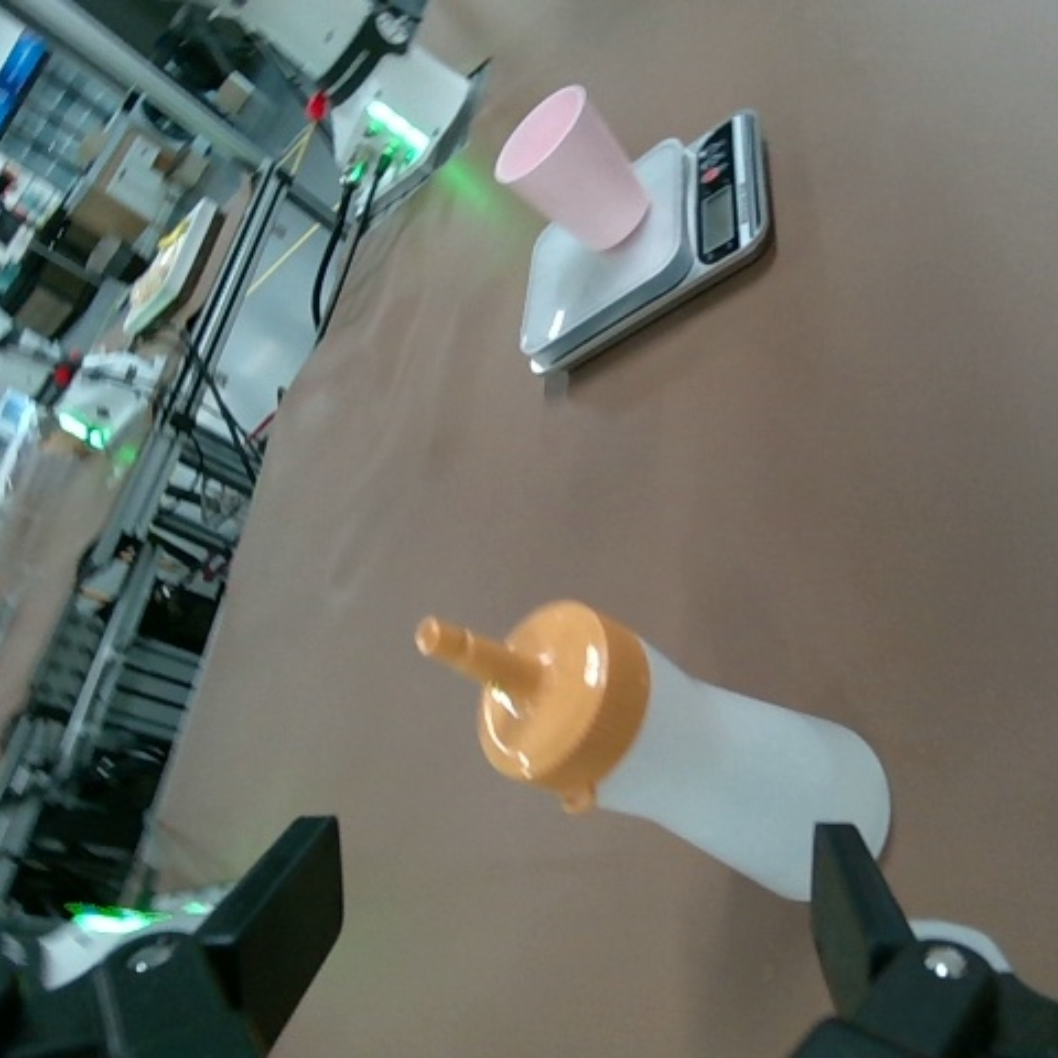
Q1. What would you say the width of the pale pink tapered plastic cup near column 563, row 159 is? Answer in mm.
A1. Looks like 66 mm.

